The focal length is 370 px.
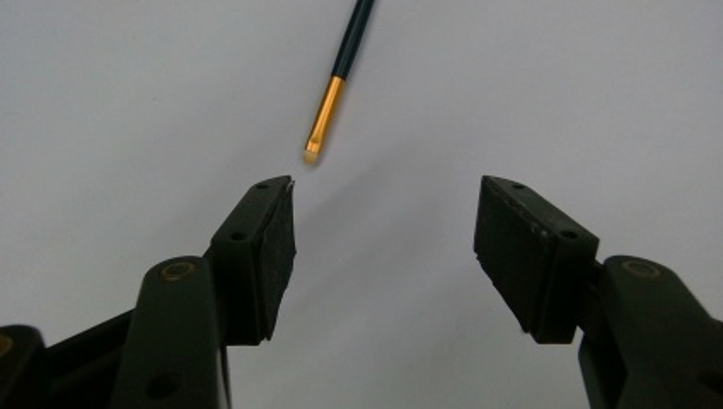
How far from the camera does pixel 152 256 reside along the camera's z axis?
0.176 m

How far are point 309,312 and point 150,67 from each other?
140 mm

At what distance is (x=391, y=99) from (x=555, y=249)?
4.50 inches

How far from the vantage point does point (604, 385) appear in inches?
2.54

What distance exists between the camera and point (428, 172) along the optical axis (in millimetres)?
170

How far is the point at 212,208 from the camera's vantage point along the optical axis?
175 mm

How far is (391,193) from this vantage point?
0.170 metres

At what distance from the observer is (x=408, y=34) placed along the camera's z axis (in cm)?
17.0

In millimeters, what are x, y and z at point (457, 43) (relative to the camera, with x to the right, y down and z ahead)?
(45, -74, 169)

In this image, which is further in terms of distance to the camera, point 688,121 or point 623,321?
point 688,121

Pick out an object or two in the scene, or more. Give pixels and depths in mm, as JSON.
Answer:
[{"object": "paintbrush", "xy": [336, 89], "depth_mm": 167}]

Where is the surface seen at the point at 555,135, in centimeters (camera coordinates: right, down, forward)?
(8.9, -3.1, 16.7)

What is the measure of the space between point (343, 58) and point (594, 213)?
134 millimetres

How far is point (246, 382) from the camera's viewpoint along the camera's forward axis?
0.173m

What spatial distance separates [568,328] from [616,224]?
113 mm

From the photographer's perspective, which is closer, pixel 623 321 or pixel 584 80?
pixel 623 321

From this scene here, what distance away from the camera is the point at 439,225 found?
169mm

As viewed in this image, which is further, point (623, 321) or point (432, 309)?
point (432, 309)
